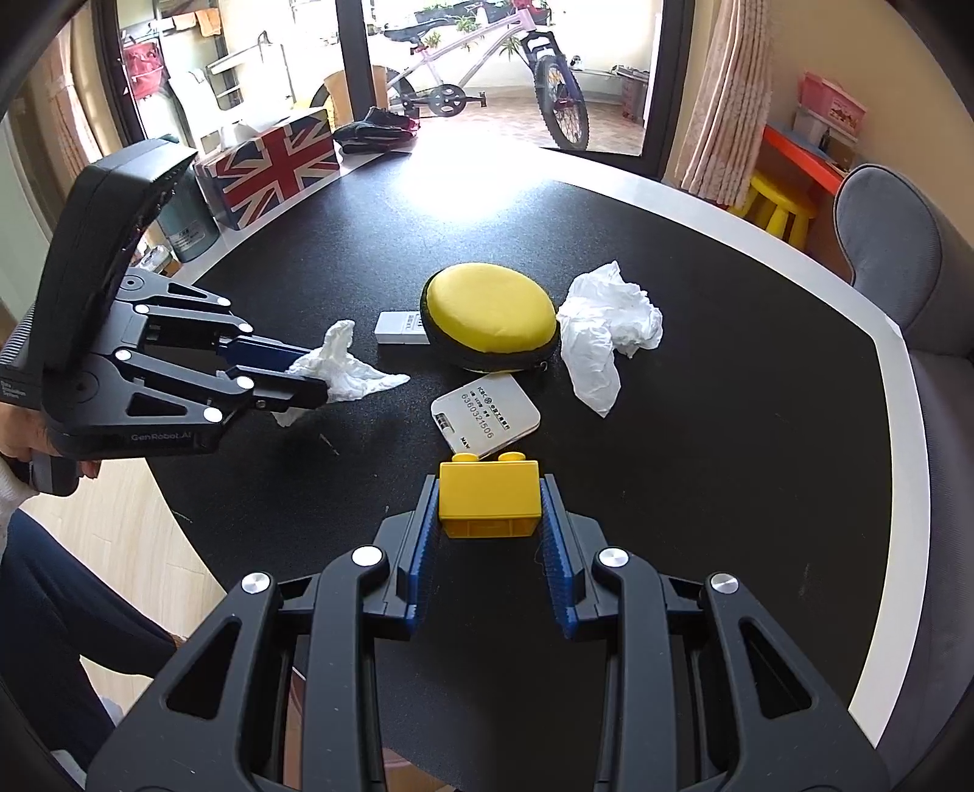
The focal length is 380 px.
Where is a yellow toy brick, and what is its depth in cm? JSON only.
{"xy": [485, 499], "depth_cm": 11.0}
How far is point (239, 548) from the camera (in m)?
0.15
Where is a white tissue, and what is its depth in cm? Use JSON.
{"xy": [603, 314], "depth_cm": 19.2}
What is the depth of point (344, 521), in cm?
16.4
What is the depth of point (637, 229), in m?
0.29
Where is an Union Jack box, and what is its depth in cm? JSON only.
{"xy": [245, 180], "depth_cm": 30.5}
